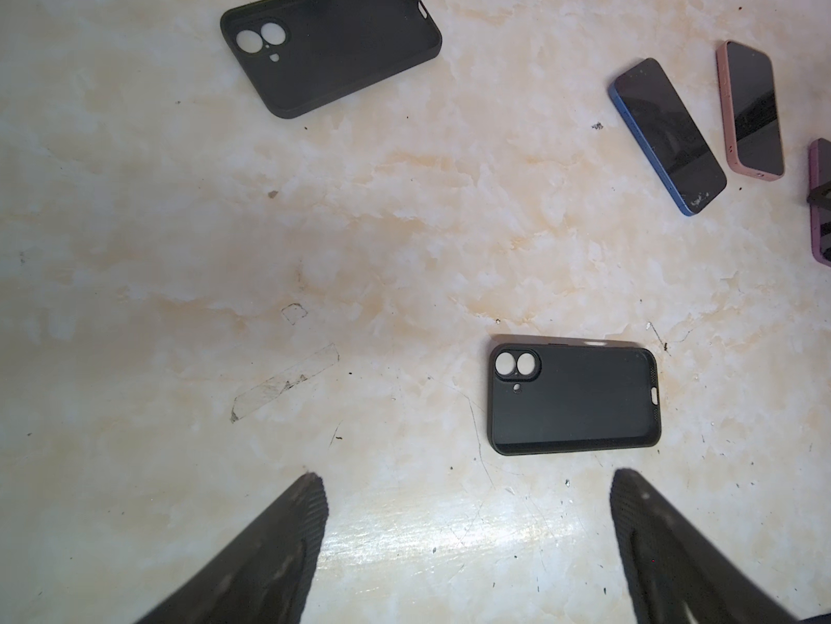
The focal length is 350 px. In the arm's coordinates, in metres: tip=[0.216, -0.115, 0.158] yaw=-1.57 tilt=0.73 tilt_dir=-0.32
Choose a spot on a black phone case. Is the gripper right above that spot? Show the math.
Black phone case: pixel (582, 404)
Where the gripper would land: (402, 428)
Offset right in the image ≈ 0.141 m
Offset up in the image ≈ 0.011 m
Image right, in the arm's axes = (cos(yaw), sin(yaw)) = (cos(-1.57), sin(-1.57)) = (0.001, -1.000)
Image up, in the arm's axes = (-sin(yaw), cos(yaw)) = (1.000, 0.001)
Move = offset right * image right + offset up * image up = 0.141 * (0.001, -1.000) + 0.011 * (1.000, 0.001) = (0.011, -0.141) m
New position = tip + move = (0.216, -0.115) + (0.011, -0.141) = (0.227, -0.256) m
Distance to move = sqrt(0.011^2 + (-0.141)^2) = 0.141 m
Lined up (within 0.02 m)? 0.141 >= 0.02, so no
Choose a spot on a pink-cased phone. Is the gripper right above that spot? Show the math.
Pink-cased phone: pixel (735, 163)
Where the gripper would land: (402, 428)
Offset right in the image ≈ 0.340 m
Offset up in the image ≈ 0.236 m
Image right, in the arm's axes = (cos(yaw), sin(yaw)) = (cos(-1.57), sin(-1.57)) = (0.001, -1.000)
Image up, in the arm's axes = (-sin(yaw), cos(yaw)) = (1.000, 0.001)
Move = offset right * image right + offset up * image up = 0.340 * (0.001, -1.000) + 0.236 * (1.000, 0.001) = (0.236, -0.340) m
New position = tip + move = (0.216, -0.115) + (0.236, -0.340) = (0.452, -0.455) m
Distance to move = sqrt(0.236^2 + (-0.340)^2) = 0.414 m
Lined up (within 0.02 m)? 0.414 >= 0.02, so no
